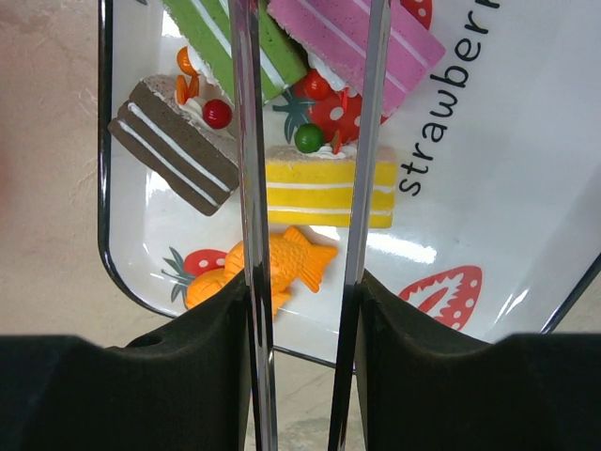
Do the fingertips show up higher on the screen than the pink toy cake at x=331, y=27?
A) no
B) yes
A) no
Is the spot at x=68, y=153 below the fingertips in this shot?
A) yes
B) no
B) no
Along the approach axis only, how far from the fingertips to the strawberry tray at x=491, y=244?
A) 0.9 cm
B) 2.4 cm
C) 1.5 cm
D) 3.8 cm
D) 3.8 cm
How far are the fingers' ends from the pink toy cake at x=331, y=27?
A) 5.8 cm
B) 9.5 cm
B) 9.5 cm
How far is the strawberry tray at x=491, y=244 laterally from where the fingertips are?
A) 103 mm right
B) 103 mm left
A) 103 mm right
